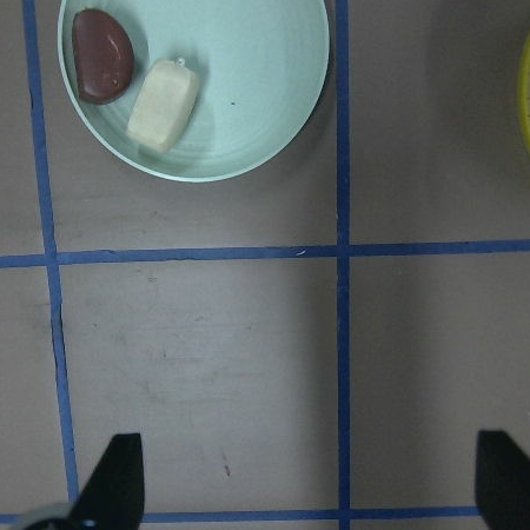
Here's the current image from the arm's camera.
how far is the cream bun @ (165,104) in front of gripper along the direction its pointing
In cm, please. About 25.2 centimetres
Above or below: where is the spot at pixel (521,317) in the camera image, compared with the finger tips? Above
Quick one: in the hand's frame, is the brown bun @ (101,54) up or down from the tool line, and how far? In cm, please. 16.9 centimetres up
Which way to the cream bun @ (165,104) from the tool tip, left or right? Left
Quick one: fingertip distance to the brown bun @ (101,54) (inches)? About 12.8 inches
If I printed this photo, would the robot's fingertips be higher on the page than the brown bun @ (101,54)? No
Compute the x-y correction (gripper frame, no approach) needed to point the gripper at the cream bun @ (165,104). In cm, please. 8.5 centimetres left / 13.5 centimetres up
